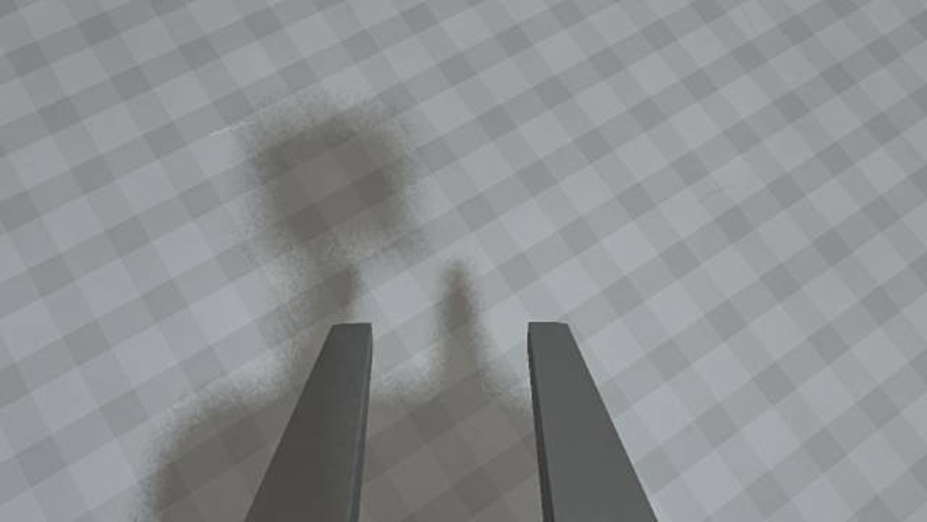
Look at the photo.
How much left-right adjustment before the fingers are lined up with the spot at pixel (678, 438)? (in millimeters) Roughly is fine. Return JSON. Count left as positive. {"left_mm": -62}
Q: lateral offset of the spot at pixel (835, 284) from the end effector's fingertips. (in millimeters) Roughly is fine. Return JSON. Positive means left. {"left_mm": -116}
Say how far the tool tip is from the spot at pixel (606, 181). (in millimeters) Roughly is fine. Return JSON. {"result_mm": 134}
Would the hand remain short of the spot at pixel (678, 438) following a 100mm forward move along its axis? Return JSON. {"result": false}
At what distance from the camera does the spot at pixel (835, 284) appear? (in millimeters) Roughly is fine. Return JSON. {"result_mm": 242}
